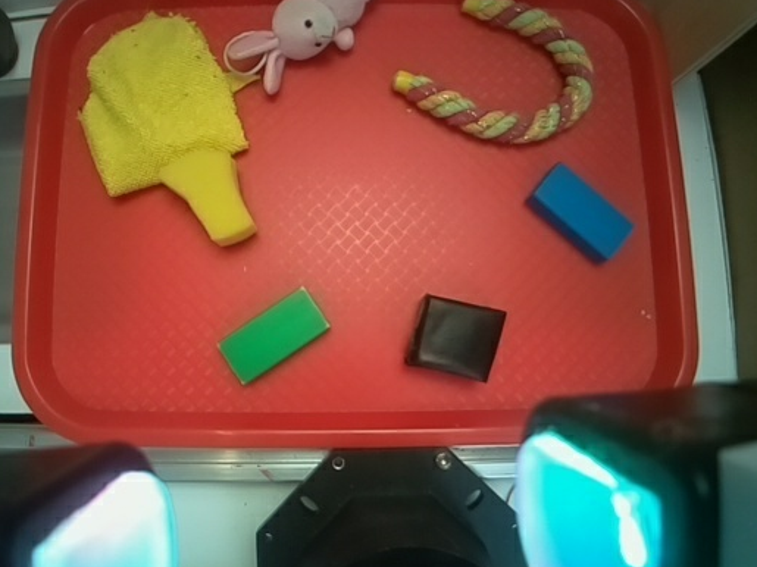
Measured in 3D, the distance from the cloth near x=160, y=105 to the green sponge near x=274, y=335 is 15.1 centimetres.
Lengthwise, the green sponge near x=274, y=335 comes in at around 6.0 centimetres.
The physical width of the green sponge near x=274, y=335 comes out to 2.9 centimetres.
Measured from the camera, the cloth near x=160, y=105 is 27.9 centimetres away.
